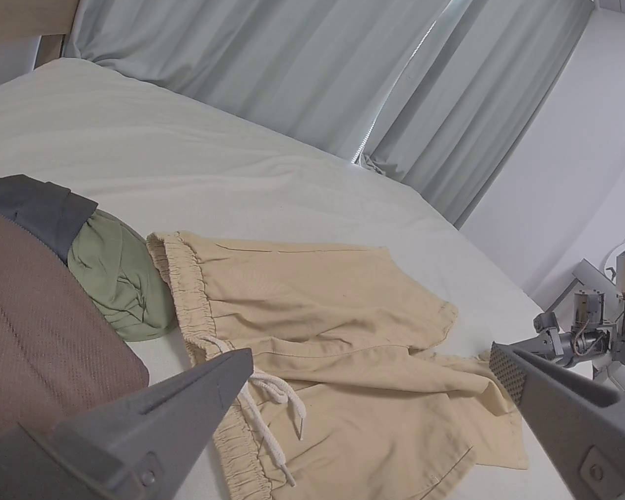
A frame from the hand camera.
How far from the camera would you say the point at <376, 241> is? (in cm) Around 61.8 cm.
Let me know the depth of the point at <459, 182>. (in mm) Around 1693 mm.
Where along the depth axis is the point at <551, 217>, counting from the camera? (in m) Around 1.453 m.
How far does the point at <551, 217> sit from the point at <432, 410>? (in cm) Around 214.3 cm.
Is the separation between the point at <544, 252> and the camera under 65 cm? No.
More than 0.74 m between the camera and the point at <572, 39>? Yes.
